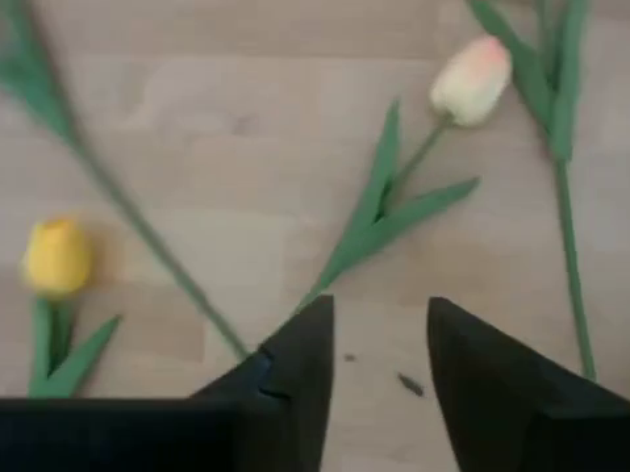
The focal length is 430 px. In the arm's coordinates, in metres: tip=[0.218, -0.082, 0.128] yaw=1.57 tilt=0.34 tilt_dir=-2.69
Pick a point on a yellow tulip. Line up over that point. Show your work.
Yellow tulip: at (59, 253)
Going straight down, the gripper lands at: (398, 255)
Error right in the picture ≈ -0.191 m
Error up in the picture ≈ 0.002 m
Picture right, in the arm's axes = (cos(yaw), sin(yaw)) = (cos(1.57), sin(1.57)) = (0.001, 1.000)
Picture up, in the arm's axes = (-sin(yaw), cos(yaw)) = (-1.000, 0.001)
Move = error right · picture right + error up · picture up = -0.191 · (0.001, 1.000) + 0.002 · (-1.000, 0.001) = (-0.002, -0.191) m
Goal = tip + move = (0.218, -0.082) + (-0.002, -0.191) = (0.216, -0.273) m
Distance to move = √((-0.002)² + (-0.191)²) = 0.191 m
Lined up before moving (within 0.02 m)? 0.191 ≥ 0.02, so no
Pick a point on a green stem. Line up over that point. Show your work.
Green stem: at (562, 178)
Going straight down, the gripper lands at: (398, 255)
Error right in the picture ≈ 0.092 m
Error up in the picture ≈ 0.045 m
Picture right, in the arm's axes = (cos(yaw), sin(yaw)) = (cos(1.57), sin(1.57)) = (0.001, 1.000)
Picture up, in the arm's axes = (-sin(yaw), cos(yaw)) = (-1.000, 0.001)
Move = error right · picture right + error up · picture up = 0.092 · (0.001, 1.000) + 0.045 · (-1.000, 0.001) = (-0.045, 0.092) m
Goal = tip + move = (0.218, -0.082) + (-0.045, 0.092) = (0.173, 0.010) m
Distance to move = √((-0.045)² + 0.092²) = 0.102 m
Lined up before moving (within 0.02 m)? 0.102 ≥ 0.02, so no
